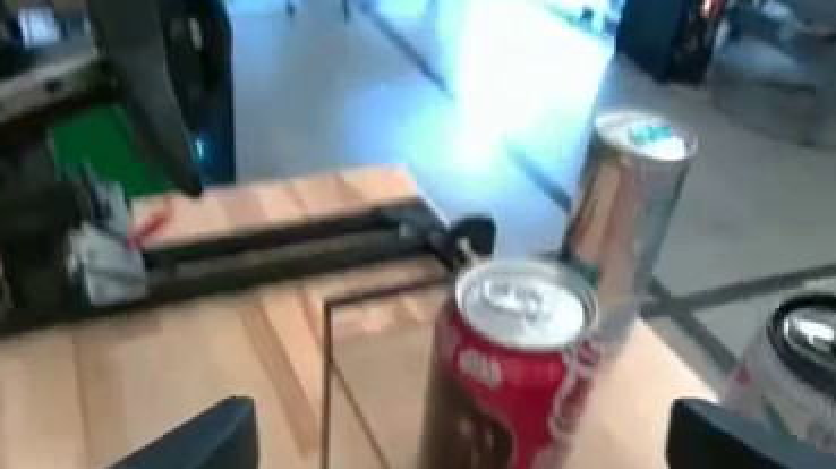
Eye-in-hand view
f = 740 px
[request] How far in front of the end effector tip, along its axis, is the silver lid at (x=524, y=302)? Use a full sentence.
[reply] The forward distance from the fingertips along the approach axis to the silver lid at (x=524, y=302) is 0.164 m.
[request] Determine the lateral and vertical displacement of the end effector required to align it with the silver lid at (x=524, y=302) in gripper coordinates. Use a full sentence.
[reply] The sideways and vertical offset from the gripper's axis to the silver lid at (x=524, y=302) is 0.031 m to the right and 0.039 m down.
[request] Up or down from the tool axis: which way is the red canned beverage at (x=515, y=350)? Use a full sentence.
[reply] In the end effector's frame, pointing straight at the red canned beverage at (x=515, y=350) requires the gripper to move down.
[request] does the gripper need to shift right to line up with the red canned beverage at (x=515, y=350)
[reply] Yes.
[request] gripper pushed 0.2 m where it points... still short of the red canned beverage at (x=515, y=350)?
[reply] No.
